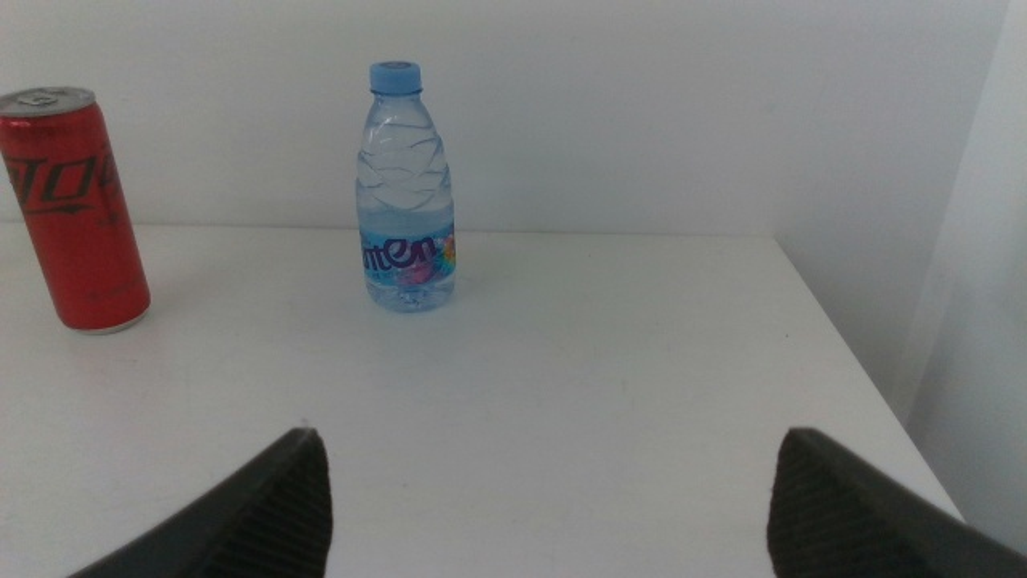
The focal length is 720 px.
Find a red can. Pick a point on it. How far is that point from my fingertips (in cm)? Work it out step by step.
Where the fingertips would meet: at (547, 488), depth ≈ 11.9 cm
Red can: at (69, 207), depth ≈ 44.4 cm
Ahead = object depth − fingertip depth = 44.4 − 11.9 = 32.5 cm
Right of the fingertips ≈ -27.1 cm
Down from the fingertips ≈ -8.4 cm
Distance = √(ahead² + right² + down²) = √(32.5² + (-27.1)² + (-8.4)²) = 43.1 cm
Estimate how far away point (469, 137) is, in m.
0.616
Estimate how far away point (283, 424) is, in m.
0.406
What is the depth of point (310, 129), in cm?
61.6
